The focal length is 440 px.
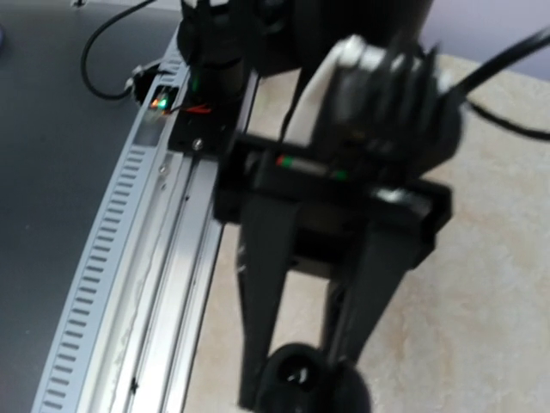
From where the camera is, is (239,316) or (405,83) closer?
(405,83)

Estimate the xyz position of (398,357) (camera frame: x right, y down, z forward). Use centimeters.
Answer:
(11.8, 13.9, 38.6)

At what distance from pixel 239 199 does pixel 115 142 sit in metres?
0.343

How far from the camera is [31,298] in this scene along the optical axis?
0.381m

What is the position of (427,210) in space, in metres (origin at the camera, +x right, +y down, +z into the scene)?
(0.066, 0.001, 0.179)

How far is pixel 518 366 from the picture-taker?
388mm

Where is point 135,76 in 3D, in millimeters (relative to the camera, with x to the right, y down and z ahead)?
(-170, -164, 526)

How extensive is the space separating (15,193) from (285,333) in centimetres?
32.2

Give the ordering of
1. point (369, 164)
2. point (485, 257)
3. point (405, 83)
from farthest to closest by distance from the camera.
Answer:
1. point (485, 257)
2. point (369, 164)
3. point (405, 83)

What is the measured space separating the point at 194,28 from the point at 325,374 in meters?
0.356

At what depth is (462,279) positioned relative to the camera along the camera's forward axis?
433mm

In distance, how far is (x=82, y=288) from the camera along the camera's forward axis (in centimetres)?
39.1

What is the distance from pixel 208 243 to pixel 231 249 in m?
0.024

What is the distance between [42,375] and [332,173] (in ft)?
1.080

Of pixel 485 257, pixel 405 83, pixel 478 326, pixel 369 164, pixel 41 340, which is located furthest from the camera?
pixel 485 257

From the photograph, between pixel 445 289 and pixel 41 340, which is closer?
pixel 41 340

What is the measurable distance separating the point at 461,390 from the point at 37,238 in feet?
1.439

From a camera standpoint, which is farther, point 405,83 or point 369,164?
point 369,164

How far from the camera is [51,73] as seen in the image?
0.528m

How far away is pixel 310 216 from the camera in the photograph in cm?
17.1

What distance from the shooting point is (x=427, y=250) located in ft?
0.608

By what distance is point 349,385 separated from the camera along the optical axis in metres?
0.130

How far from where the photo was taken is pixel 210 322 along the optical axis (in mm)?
389
